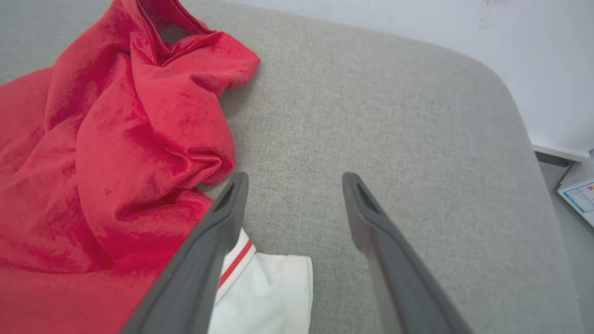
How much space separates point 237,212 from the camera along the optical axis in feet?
0.294

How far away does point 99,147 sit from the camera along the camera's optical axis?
0.153m

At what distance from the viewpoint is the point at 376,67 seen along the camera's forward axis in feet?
0.921

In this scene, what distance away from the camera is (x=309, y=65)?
10.43 inches

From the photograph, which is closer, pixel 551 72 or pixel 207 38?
pixel 207 38

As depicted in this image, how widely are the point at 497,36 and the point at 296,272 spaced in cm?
55.2

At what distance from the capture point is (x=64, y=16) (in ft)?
0.863

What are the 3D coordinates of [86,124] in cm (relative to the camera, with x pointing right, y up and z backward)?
(-15.0, 3.0, -16.4)

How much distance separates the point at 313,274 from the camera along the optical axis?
0.555ft

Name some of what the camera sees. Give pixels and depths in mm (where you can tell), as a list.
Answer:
- bunched red cloth (125, 153): 152 mm
- label (588, 197)

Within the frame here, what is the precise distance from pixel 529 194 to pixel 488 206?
0.056 metres

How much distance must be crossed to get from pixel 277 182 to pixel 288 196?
0.014 m

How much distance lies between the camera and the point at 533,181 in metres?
0.234

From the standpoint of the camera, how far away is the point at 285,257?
172 mm

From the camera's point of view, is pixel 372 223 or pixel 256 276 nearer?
pixel 372 223

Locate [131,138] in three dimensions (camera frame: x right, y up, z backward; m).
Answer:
(-0.111, 0.019, -0.158)

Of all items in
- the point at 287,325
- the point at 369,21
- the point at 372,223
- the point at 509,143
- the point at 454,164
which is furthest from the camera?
the point at 369,21

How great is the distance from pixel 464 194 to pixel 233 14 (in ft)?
1.092
